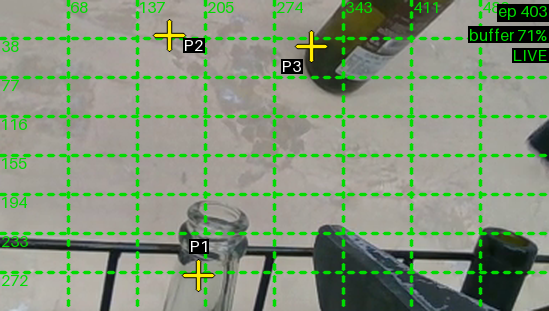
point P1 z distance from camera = 11.3 inches
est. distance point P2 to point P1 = 15.3 inches
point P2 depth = 24.5 inches
